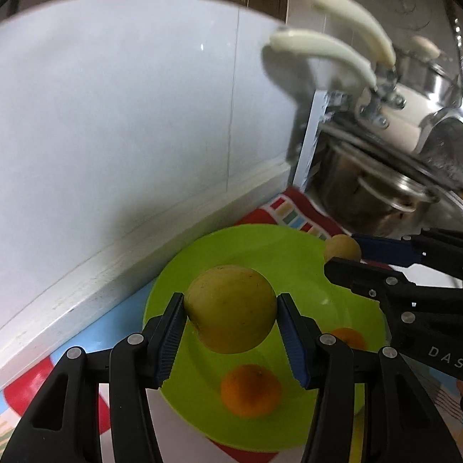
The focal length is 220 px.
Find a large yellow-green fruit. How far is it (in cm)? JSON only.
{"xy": [230, 308], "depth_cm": 8.9}
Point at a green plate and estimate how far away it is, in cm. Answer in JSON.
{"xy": [176, 285], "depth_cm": 18.6}
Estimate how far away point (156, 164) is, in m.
0.156
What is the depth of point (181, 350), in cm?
15.1
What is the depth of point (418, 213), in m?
0.215
